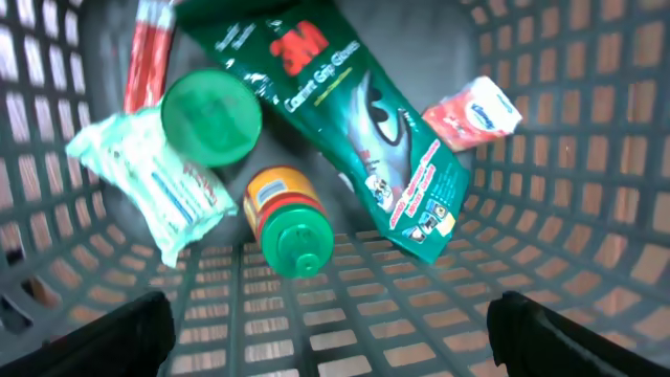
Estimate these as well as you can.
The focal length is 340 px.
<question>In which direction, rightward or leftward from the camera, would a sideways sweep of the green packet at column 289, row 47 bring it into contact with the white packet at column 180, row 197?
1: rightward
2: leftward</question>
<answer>2</answer>
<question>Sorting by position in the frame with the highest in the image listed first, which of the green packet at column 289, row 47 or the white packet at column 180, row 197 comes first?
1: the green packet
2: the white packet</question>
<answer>1</answer>
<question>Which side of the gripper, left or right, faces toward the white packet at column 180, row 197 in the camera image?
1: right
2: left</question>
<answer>2</answer>
